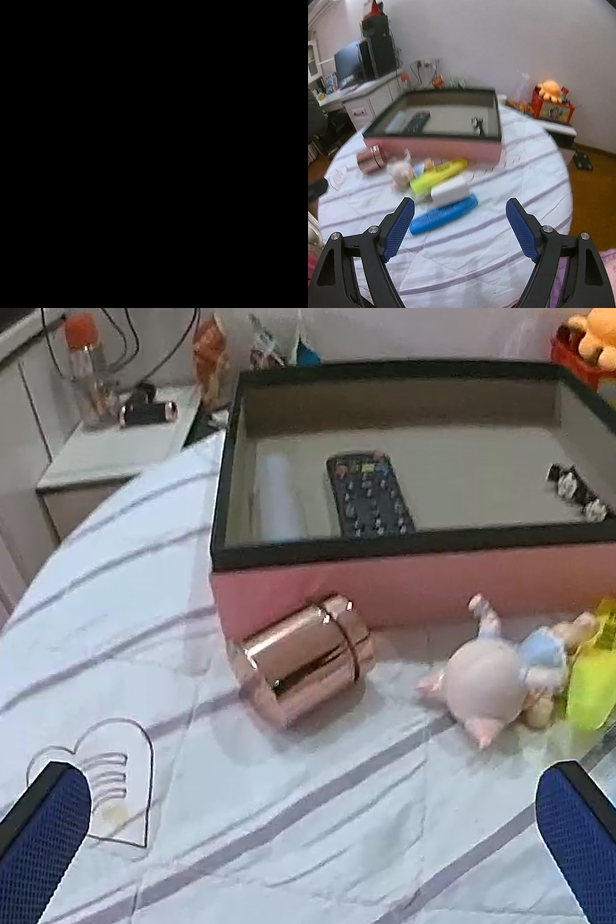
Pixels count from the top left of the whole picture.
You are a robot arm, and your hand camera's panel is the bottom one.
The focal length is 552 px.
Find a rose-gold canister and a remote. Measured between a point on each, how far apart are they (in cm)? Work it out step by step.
Rose-gold canister: pixel (304, 658), depth ≈ 22.7 cm
Remote: pixel (368, 495), depth ≈ 33.5 cm
Gap in the image plane ≈ 9.8 cm
Depth gap = 33.5 − 22.7 = 10.8 cm
Straight-line distance = √(gap in the image plane² + depth gap²) = √(9.8² + 10.8²) = 14.6 cm
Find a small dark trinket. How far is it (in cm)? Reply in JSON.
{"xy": [576, 493], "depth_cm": 33.6}
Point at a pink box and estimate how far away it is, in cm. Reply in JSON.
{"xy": [456, 580], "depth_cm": 26.3}
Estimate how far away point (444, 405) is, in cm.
42.5
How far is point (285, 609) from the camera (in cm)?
27.1
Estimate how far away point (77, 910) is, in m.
0.181
